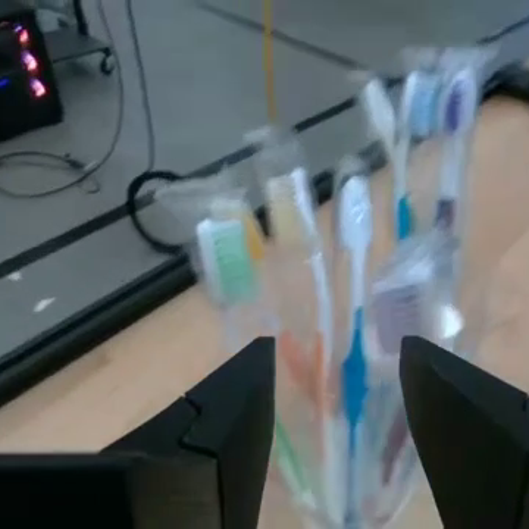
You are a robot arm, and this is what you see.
1. If the jaws kept going straight ahead, would they pass within 1.7 inches of the toothbrush at column 354, row 397? Format: JSON
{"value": false}
2. Determine the axial distance between the fingertips and the toothbrush at column 354, row 397. Measure in inches. Format: JSON
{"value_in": 3.1}
